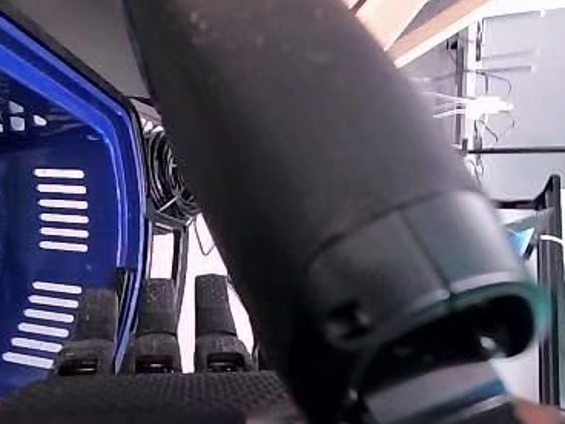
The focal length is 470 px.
Is the point at (x=166, y=306) less than 300 millimetres away from where the picture was taken? Answer yes or no. Yes
What depth would a depth sensor at the camera report for the point at (x=435, y=369) in millimeters? Answer in a sentence. The distance from the camera to the point at (x=435, y=369) is 61 millimetres.
What's the z-distance of the point at (x=80, y=274) from the camera in millimeters? Answer in a sentence. The estimated depth of the point at (x=80, y=274) from the camera is 436 millimetres.
What's the camera's distance to the point at (x=470, y=251) in millimeters? Answer in a sentence. The range from the camera to the point at (x=470, y=251) is 57 millimetres.
how far between the point at (x=166, y=306) and the point at (x=470, y=251)
[millimeters] Answer in a sentence. The vector from the point at (x=166, y=306) to the point at (x=470, y=251) has a length of 107 millimetres.
Need the farther of the point at (x=272, y=39) and the point at (x=390, y=31) from the camera. Answer in a sentence. Seen from the camera, of the point at (x=272, y=39) and the point at (x=390, y=31) the further one is the point at (x=390, y=31).
Calculate the distance from the point at (x=459, y=414) to the point at (x=80, y=274). [millimeters] Answer in a sentence. The point at (x=459, y=414) and the point at (x=80, y=274) sit about 439 millimetres from each other.
